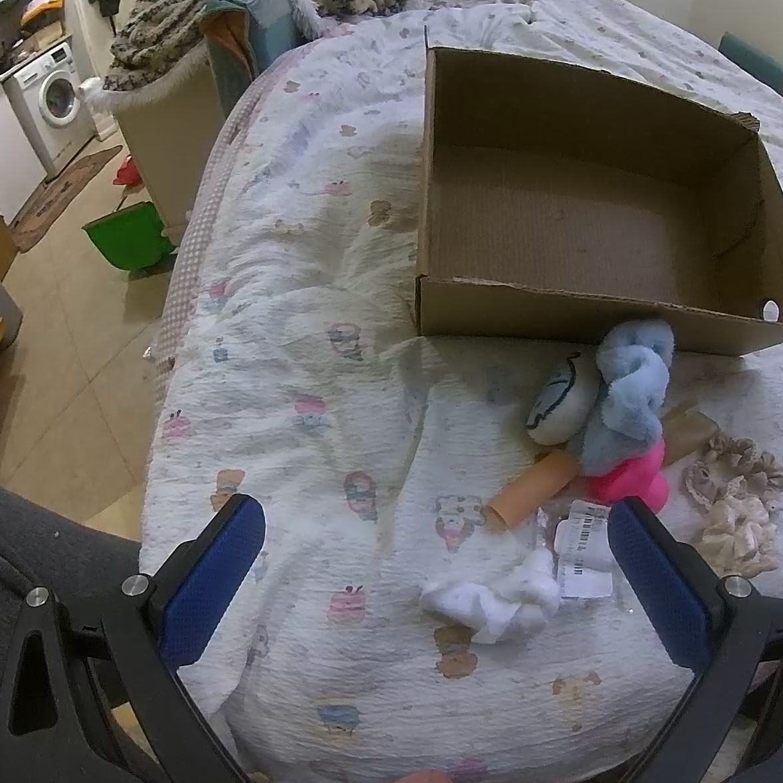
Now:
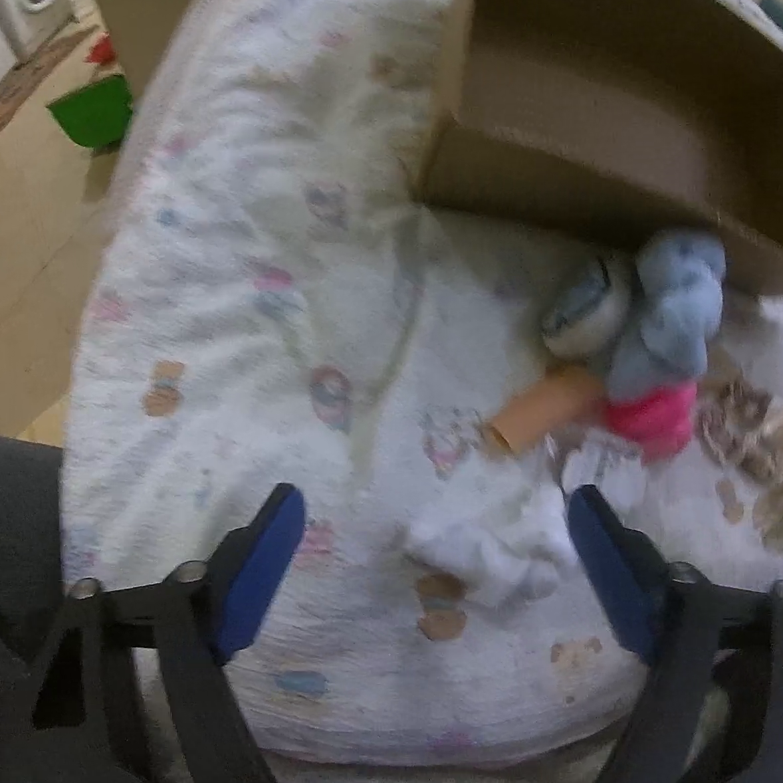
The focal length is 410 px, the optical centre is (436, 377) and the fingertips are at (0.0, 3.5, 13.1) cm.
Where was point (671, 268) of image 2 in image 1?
[619, 359]
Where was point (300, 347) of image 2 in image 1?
[334, 456]
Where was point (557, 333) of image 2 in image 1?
[536, 426]
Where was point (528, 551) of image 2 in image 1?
[517, 597]
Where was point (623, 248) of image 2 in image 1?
[590, 344]
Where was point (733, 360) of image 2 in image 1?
[709, 418]
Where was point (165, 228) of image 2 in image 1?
[217, 363]
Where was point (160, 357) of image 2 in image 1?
[222, 466]
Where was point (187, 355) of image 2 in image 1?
[243, 465]
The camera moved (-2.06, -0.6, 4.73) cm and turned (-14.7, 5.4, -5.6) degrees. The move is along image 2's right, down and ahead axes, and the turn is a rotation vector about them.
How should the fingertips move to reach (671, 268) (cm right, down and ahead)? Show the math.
Match in image 1: (619, 359)
Lens distortion: too large to triangulate
Depth: about 14.6 cm
Right of the camera: about 9.7 cm
Down from the camera: about -4.5 cm
From the fingertips = (right, down, depth) - fingertips = (9.7, -4.5, 14.6) - (0.0, 3.5, 13.1) = (9.7, -8.0, 1.5) cm
Between the fingers? no
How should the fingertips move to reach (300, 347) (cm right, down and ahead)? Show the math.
Match in image 1: (334, 456)
Lens distortion: small
Without the rotation = (334, 456) rotated by (14.7, -5.4, 5.6) degrees = (291, 338)
Disparity in x = 291 - 300 = -9 px, too small to triangulate
Depth: about 17.4 cm
Right of the camera: about -6.0 cm
Down from the camera: about -1.3 cm
From the fingertips = (right, down, depth) - fingertips = (-6.0, -1.3, 17.4) - (0.0, 3.5, 13.1) = (-6.0, -4.8, 4.3) cm
Between the fingers? no
